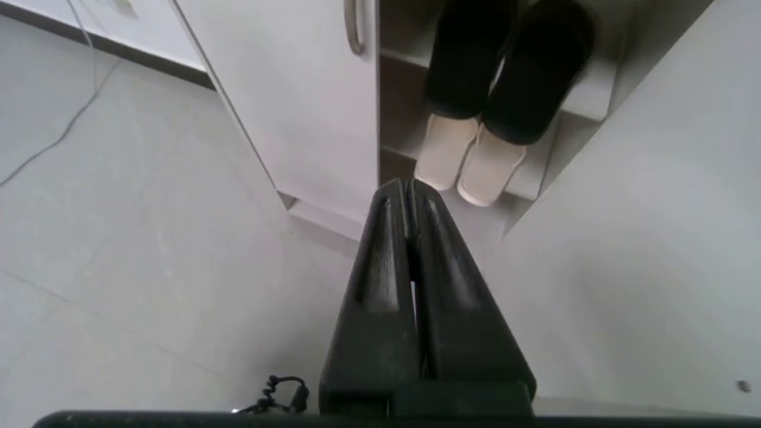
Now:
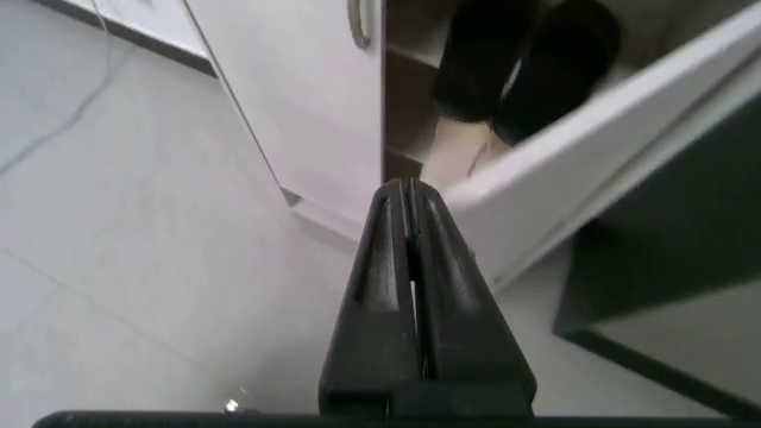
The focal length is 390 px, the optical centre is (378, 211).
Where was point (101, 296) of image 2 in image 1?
[104, 309]
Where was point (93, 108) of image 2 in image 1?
[83, 123]
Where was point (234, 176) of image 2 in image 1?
[229, 183]
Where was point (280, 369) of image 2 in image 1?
[286, 368]
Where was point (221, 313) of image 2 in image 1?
[225, 318]
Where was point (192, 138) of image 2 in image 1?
[184, 148]
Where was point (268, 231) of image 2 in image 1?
[266, 235]
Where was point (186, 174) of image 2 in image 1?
[180, 183]
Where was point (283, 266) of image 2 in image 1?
[283, 269]
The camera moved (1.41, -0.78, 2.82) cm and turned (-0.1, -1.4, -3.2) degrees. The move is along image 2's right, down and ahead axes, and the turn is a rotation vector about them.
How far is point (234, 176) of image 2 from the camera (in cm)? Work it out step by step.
Match in image 1: (229, 183)
Lens distortion: small
Without the rotation = (229, 183) rotated by (0.1, 1.4, 3.2) degrees = (242, 175)
Disparity in x = 242 - 234 = 8 px, too small to triangulate
Estimated depth ≈ 128.1 cm
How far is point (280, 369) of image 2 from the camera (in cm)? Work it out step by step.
Match in image 1: (286, 368)
Lens distortion: small
Without the rotation = (286, 368) rotated by (0.1, 1.4, 3.2) degrees = (288, 361)
Disparity in x = 288 - 280 = 8 px, too small to triangulate
Estimated depth ≈ 101.7 cm
